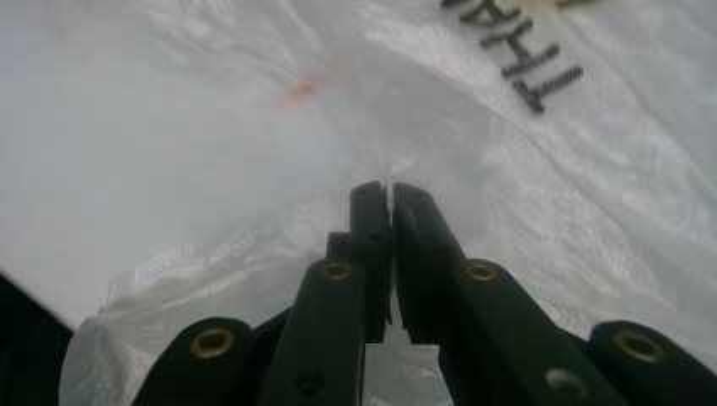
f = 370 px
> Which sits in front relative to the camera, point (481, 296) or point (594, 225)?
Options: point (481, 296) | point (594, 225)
point (481, 296)
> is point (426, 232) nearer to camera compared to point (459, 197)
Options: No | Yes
Yes
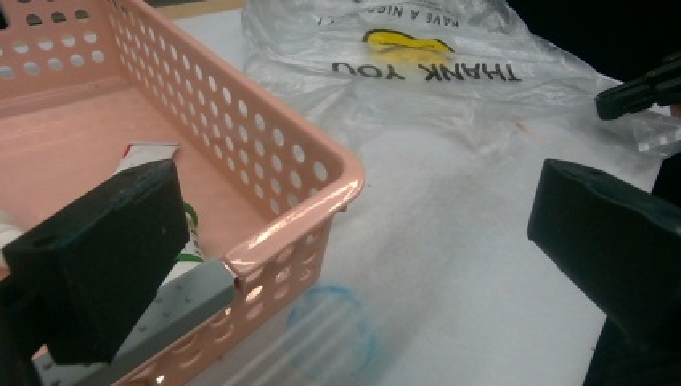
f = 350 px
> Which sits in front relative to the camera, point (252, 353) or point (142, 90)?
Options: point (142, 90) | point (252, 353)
point (252, 353)
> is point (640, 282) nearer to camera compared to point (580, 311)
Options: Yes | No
Yes
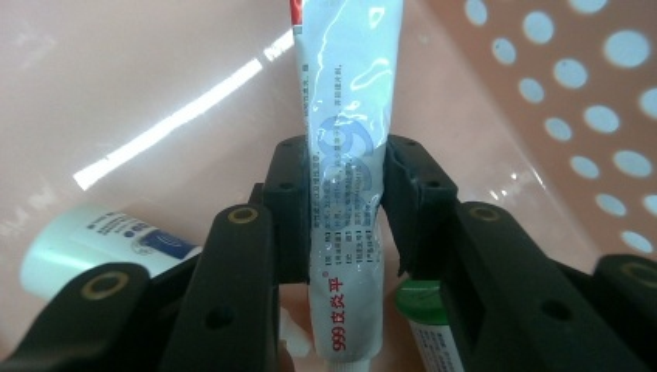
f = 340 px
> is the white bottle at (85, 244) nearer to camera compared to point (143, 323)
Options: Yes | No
No
